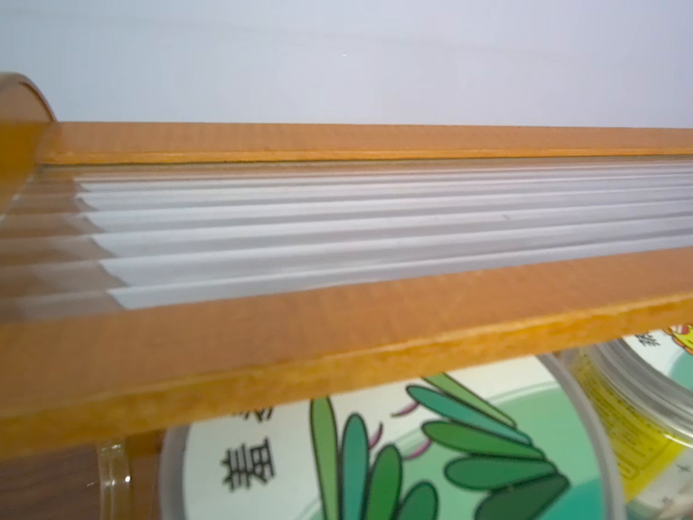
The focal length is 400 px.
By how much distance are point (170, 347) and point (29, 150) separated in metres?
0.09

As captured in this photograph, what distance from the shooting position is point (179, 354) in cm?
6.5

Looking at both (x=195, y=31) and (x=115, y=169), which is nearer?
(x=115, y=169)

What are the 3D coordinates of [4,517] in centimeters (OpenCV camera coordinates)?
(-25.6, 18.2, 31.6)

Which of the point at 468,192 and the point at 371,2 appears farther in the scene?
the point at 371,2

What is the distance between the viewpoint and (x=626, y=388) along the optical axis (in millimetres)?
147

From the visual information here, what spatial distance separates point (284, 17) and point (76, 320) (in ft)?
1.04

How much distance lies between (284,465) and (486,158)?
121 mm

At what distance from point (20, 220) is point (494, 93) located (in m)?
0.41

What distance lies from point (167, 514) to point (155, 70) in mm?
335

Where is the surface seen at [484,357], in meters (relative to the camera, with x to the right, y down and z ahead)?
(0.027, 0.018, 0.074)

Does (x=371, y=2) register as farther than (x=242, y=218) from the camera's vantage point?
Yes

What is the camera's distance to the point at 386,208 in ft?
0.37

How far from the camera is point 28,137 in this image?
4.56 inches

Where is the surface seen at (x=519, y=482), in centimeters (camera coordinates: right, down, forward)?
(3.1, 3.7, 6.7)

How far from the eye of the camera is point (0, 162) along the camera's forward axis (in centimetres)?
10.1

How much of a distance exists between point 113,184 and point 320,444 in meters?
0.09

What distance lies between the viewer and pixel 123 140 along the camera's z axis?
0.12m

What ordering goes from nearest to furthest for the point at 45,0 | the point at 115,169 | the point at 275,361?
1. the point at 275,361
2. the point at 115,169
3. the point at 45,0

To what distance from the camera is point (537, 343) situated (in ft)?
0.25

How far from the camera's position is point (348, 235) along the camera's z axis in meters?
0.10

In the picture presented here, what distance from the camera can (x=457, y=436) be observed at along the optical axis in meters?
0.07

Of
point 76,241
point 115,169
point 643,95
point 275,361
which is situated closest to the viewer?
point 275,361
